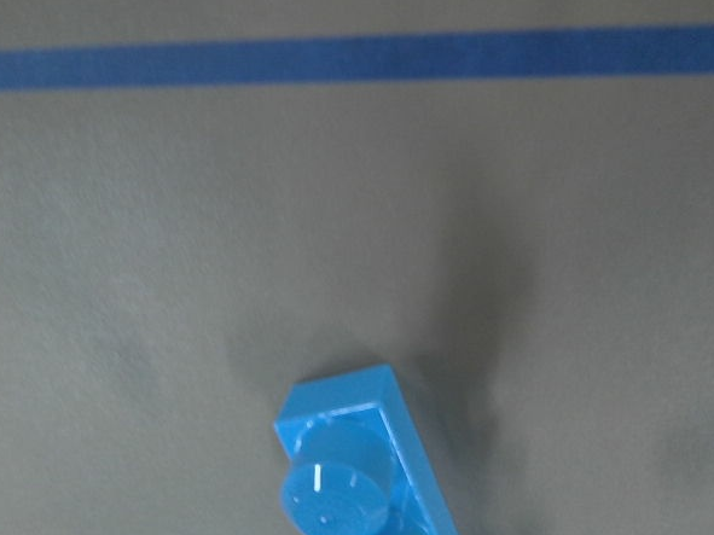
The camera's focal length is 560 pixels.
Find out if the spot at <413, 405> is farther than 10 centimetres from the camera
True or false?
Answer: true
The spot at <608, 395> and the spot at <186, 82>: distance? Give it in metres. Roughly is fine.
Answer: 0.14
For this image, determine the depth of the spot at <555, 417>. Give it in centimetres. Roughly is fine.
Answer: 17
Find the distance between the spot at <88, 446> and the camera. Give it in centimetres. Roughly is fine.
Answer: 21
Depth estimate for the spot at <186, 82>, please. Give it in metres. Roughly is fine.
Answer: 0.14
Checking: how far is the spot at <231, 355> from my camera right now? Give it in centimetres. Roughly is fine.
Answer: 18
